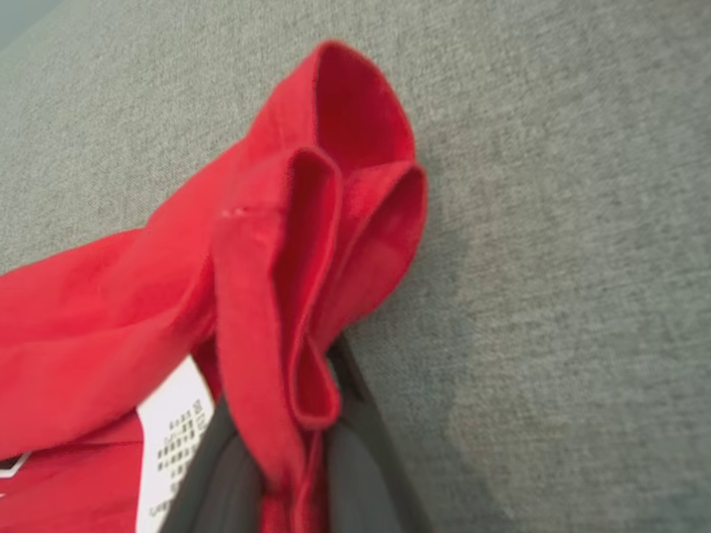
Q1. Estimate how far from the lens pixel (625, 72) is. A rough figure will do.
A1. 0.11m

Q2. In this photo, does pixel (466, 45) lie less than 0.23m from the point the shot was taken from? True or false?
A2. true

Q3. Any idea how far pixel (466, 45) is from pixel (570, 328)? A rough figure will do.
A3. 0.08m

Q4. Next: pixel (570, 328) or pixel (64, 317), which is closer to the camera?
A4. pixel (570, 328)

Q5. So how far away from us is pixel (616, 234) in this picture? A rough figure will do.
A5. 0.10m

Q6. How far apart are pixel (616, 234) and pixel (67, 409) in real space, point to point? A rough figure will do.
A6. 0.14m

Q7. How far is pixel (67, 409) from where the picture was taken? A rough figure will do.
A7. 0.12m

